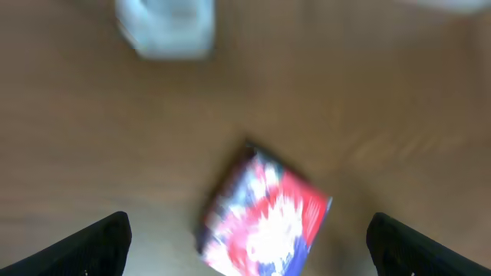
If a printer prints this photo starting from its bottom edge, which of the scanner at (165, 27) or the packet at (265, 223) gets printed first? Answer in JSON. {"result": "the packet"}
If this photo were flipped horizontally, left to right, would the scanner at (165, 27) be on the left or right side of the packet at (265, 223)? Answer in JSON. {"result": "right"}
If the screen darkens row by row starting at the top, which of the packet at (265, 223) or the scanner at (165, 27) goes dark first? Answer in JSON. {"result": "the scanner"}
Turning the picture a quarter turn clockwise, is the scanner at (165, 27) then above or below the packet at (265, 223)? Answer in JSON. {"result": "above"}
